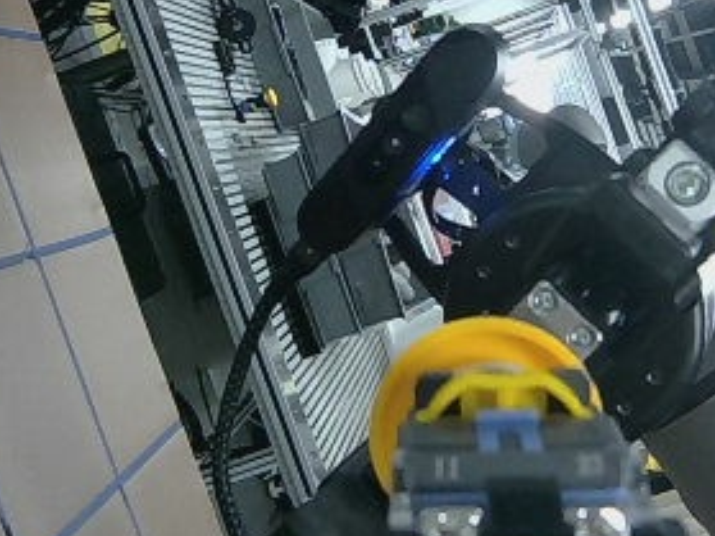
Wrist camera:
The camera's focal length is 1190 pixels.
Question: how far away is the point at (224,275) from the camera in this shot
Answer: 77.8 inches

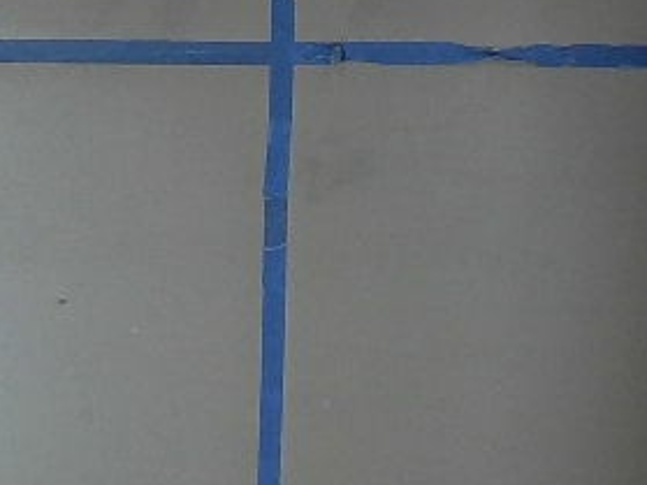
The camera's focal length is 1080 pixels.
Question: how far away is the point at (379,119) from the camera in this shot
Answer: 18.7 inches

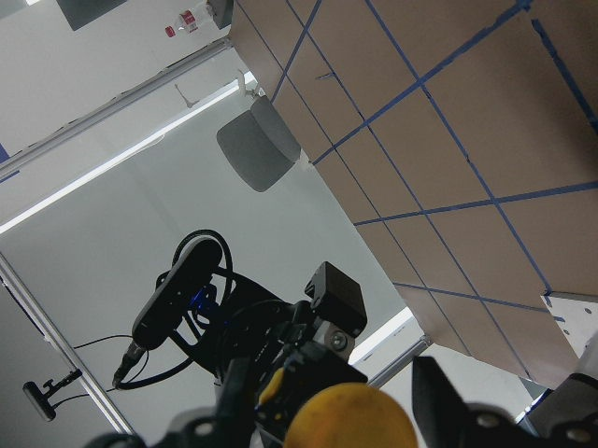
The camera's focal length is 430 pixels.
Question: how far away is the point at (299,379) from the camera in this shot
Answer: 7.4 inches

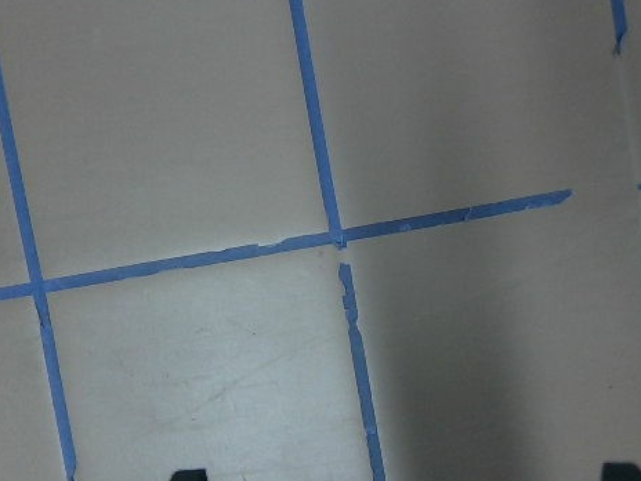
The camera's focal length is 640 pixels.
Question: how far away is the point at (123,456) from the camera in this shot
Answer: 20.4 inches

